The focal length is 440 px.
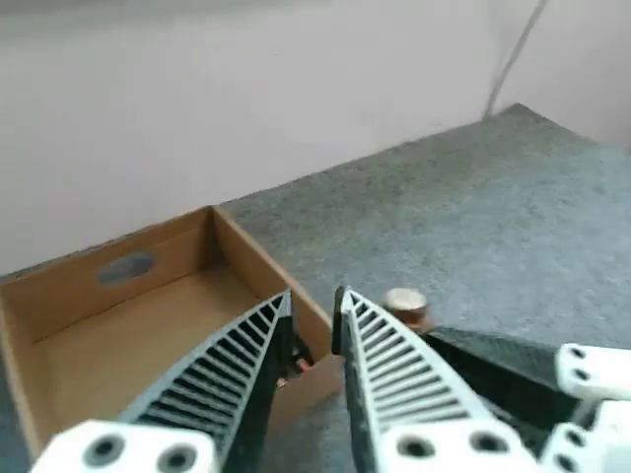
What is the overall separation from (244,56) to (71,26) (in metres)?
0.14

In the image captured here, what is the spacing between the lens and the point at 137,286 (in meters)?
0.38

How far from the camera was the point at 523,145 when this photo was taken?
59.6cm

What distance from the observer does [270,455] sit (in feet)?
0.94

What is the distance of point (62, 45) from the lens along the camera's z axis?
341 millimetres

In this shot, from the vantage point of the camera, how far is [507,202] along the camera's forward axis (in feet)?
1.63

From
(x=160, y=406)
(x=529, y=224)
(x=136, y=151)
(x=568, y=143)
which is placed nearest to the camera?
(x=160, y=406)

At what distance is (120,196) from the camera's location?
0.43 m

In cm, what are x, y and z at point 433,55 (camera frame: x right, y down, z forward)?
(14.4, -22.1, 54.4)

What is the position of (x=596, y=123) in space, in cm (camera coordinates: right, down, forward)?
(53.0, -21.2, 83.7)

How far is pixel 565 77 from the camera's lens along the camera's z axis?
0.71m

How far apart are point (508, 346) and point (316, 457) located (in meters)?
0.18

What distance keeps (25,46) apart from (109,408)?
0.27 metres

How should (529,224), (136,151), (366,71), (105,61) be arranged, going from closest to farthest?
1. (105,61)
2. (136,151)
3. (529,224)
4. (366,71)

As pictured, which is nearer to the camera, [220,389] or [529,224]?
[220,389]

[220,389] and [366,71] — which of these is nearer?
[220,389]

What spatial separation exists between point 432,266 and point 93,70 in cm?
33.5

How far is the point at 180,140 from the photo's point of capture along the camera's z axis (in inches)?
17.01

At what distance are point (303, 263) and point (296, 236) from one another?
0.132ft

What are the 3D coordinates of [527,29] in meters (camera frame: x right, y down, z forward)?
(0.290, -0.283, 0.608)

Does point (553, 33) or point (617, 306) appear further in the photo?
point (553, 33)

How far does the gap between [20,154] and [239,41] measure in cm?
21.0

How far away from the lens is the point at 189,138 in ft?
1.43
